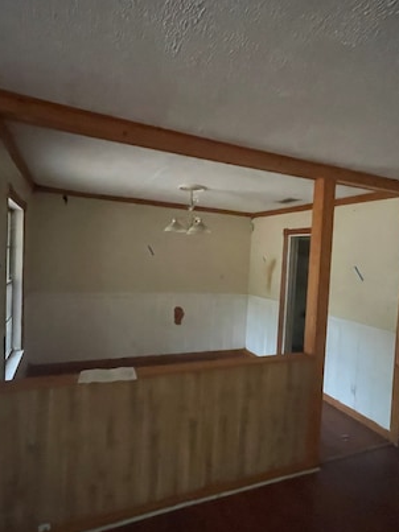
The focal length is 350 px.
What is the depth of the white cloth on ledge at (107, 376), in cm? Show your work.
Endpoints: (77, 377), (136, 373)
True size ≈ 31.7 cm
Apparent size = sqrt((136 - 77)^2 + (377 - 373)^2) = 59 px
Depth = focal length * true size / apparent size = 350 * 31.7 / 59 = 188.1 cm
